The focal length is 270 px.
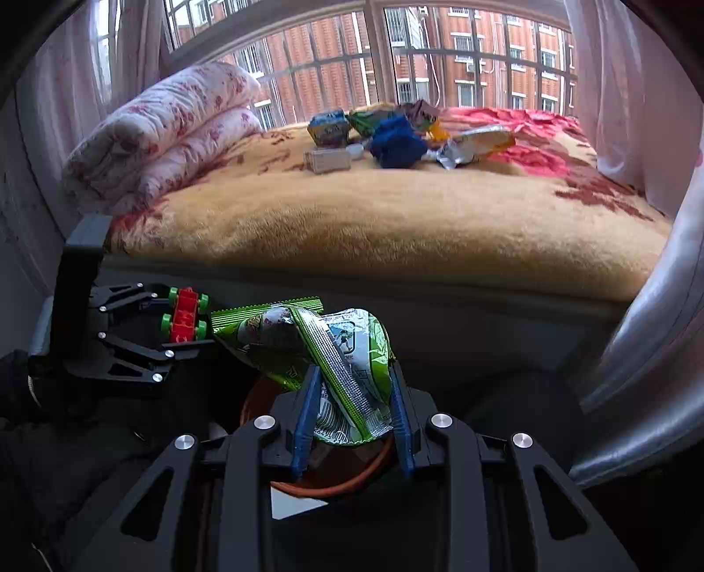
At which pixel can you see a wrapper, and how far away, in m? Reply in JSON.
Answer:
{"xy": [478, 145], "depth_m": 0.339}

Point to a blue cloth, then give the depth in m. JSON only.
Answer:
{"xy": [396, 141], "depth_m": 0.333}

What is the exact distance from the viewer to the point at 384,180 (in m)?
0.280

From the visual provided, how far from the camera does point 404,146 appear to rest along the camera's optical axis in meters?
0.336

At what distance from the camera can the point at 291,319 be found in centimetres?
13.3

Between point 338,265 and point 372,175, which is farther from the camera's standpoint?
point 372,175

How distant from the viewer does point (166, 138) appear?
41.5 cm

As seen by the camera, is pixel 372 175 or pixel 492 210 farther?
pixel 372 175

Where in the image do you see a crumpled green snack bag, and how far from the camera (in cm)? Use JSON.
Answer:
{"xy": [308, 339], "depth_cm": 12.7}

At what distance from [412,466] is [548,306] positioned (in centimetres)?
21.7

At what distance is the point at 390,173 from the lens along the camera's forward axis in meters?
0.303

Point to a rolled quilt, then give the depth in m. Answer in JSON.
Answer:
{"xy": [163, 128], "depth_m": 0.387}

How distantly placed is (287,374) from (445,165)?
379 mm

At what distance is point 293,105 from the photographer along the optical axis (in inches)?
32.10

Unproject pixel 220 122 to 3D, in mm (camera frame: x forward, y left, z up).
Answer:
(577, 387, 529)

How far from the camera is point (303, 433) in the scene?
0.079m

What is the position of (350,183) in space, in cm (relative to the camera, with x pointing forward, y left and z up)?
(28.1, 0.5, 13.6)

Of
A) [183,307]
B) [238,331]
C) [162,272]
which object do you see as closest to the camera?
[238,331]

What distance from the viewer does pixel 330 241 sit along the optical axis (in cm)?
24.5

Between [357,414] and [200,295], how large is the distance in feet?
0.648

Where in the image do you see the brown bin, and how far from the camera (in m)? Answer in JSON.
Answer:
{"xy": [352, 486], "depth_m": 0.291}

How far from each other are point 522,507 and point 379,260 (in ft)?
0.695
